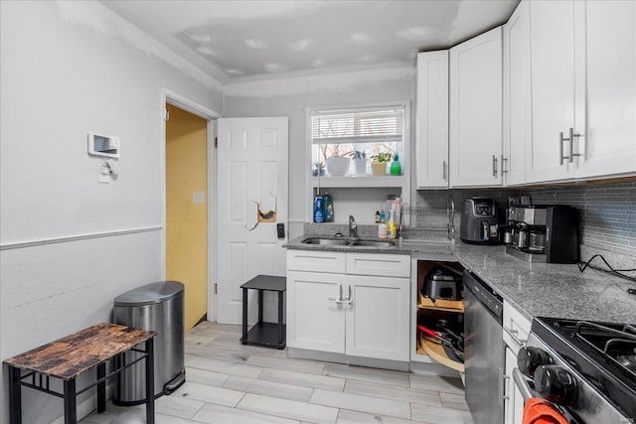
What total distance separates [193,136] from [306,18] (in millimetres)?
1756

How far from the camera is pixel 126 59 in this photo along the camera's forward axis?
6.69ft

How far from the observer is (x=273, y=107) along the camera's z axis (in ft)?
9.95

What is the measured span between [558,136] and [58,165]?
8.07 ft

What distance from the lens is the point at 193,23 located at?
205 centimetres

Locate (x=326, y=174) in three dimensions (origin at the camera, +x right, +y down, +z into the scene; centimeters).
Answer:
(8, -36, 288)

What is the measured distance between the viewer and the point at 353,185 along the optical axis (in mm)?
2725

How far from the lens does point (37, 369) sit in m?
1.32

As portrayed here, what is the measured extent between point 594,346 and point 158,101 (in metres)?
2.73

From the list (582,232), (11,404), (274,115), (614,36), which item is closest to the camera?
(614,36)

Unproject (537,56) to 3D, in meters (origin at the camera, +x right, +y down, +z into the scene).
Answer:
(1.11, -0.79, 1.52)

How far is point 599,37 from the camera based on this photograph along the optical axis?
107 centimetres

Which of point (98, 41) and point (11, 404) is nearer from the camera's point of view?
point (11, 404)

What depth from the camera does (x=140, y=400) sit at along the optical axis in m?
1.84

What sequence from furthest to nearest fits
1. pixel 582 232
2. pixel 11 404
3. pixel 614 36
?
pixel 582 232 → pixel 11 404 → pixel 614 36

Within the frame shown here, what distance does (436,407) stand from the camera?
1.85 meters

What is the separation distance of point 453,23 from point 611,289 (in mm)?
1801

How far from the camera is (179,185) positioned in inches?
123

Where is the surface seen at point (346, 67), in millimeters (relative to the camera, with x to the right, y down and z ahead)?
(258, -1322, 2752)

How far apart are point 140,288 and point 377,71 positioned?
2.60 meters

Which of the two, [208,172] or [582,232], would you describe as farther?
[208,172]

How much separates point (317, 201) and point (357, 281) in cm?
93

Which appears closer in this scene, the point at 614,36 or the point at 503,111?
the point at 614,36
